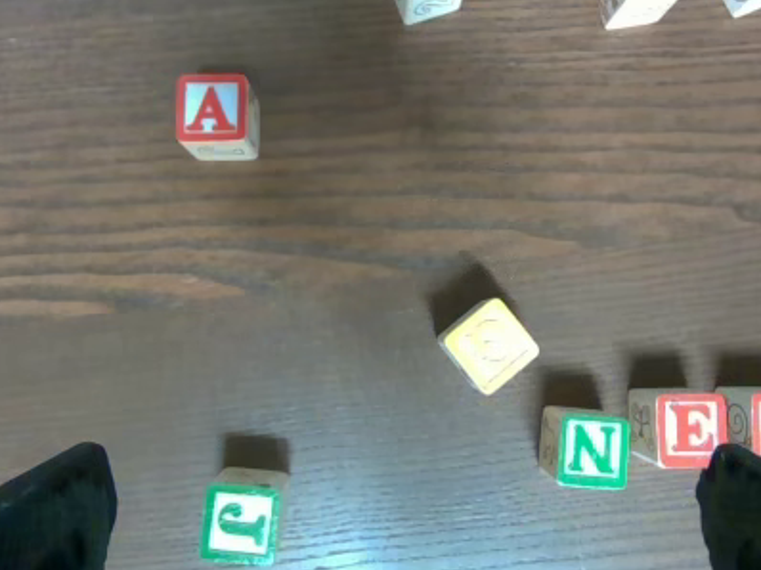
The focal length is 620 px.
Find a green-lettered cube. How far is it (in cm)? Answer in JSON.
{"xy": [582, 444], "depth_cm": 25.7}
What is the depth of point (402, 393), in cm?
28.6
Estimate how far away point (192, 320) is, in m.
0.285
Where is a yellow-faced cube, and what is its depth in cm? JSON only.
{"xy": [488, 345], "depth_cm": 26.0}
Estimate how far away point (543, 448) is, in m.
0.279
